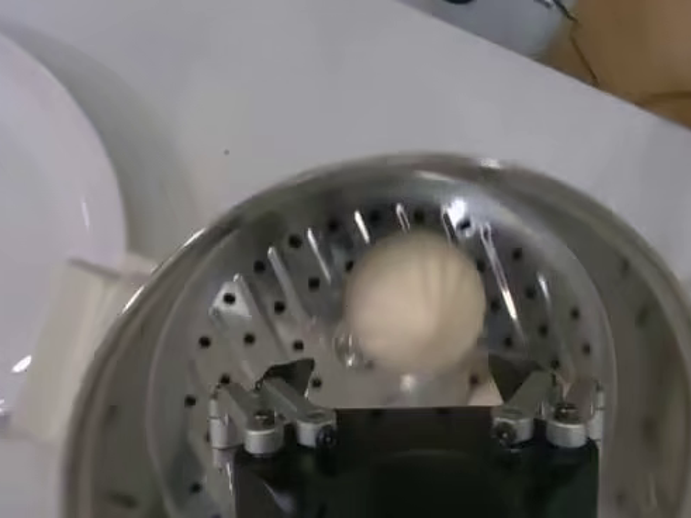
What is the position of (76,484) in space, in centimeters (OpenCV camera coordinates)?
(-11.3, 9.6, 20.8)

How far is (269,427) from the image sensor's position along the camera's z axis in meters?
0.147

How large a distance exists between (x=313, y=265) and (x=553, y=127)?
11.55 inches

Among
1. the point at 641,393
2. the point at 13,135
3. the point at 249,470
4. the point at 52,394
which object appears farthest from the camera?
the point at 13,135

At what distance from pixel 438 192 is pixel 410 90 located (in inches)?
6.90

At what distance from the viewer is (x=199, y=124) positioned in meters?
0.395

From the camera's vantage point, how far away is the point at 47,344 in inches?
8.55

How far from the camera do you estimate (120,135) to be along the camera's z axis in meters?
0.392

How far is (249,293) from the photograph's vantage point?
259 mm

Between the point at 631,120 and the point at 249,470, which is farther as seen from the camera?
the point at 631,120

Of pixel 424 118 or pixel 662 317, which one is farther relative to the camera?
pixel 424 118

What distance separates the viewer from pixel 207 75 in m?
0.390

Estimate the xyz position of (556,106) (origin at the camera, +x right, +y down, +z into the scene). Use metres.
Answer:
(0.196, -0.142, 0.415)

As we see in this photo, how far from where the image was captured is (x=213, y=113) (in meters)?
0.395

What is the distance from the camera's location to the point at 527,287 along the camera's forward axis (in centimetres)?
27.2

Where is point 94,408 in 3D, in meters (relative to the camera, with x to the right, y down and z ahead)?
(-0.109, 0.065, 0.214)

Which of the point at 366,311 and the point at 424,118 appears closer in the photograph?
the point at 366,311

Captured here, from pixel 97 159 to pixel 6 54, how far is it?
87mm

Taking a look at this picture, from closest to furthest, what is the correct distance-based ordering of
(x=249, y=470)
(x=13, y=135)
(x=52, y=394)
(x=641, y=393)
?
1. (x=249, y=470)
2. (x=52, y=394)
3. (x=641, y=393)
4. (x=13, y=135)

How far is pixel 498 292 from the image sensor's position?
10.78 inches

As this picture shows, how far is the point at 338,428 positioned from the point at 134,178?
0.320 metres

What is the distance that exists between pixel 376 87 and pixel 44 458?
0.428 metres
